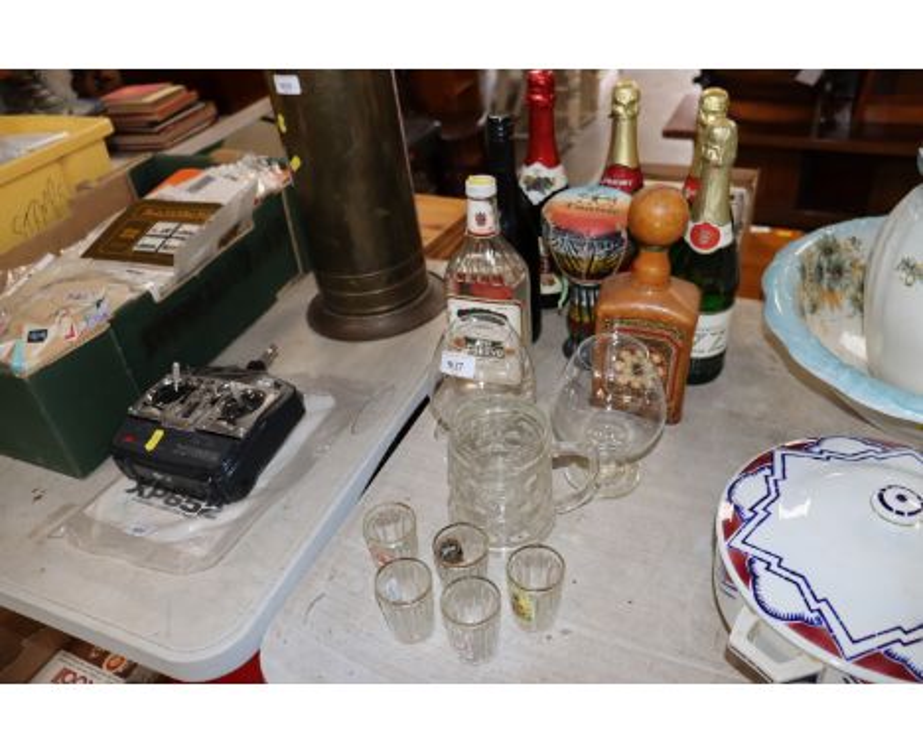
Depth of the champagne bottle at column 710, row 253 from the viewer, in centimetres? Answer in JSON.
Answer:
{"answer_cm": 107.4}
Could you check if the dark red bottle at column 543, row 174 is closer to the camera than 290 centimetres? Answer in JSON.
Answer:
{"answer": true}
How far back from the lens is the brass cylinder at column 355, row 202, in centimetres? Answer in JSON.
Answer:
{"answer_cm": 118.5}
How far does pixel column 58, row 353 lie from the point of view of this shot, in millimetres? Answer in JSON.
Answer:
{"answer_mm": 1028}
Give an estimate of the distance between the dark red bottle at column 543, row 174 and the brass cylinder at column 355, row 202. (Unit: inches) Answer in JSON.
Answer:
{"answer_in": 8.9}
